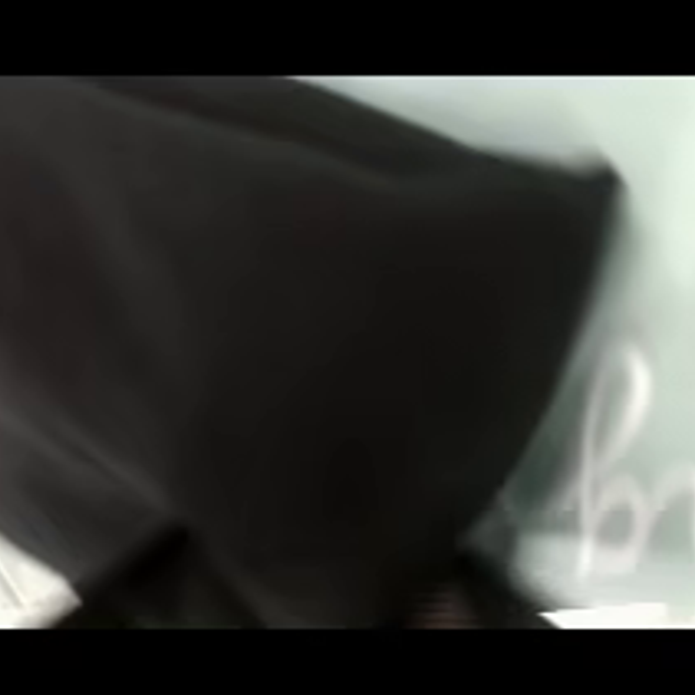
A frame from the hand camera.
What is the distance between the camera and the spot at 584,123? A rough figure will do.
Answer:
The spot at 584,123 appears at a camera distance of 117 millimetres.
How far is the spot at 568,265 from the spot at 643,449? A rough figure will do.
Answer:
The straight-line distance between the spot at 568,265 and the spot at 643,449 is 34 millimetres.
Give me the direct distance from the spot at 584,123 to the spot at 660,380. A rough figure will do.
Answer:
The segment joining the spot at 584,123 and the spot at 660,380 has a length of 42 millimetres.
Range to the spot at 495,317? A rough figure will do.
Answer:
The estimated depth of the spot at 495,317 from the camera is 139 millimetres.
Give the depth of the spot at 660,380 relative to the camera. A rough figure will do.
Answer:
The distance between the lens and the spot at 660,380 is 125 millimetres.
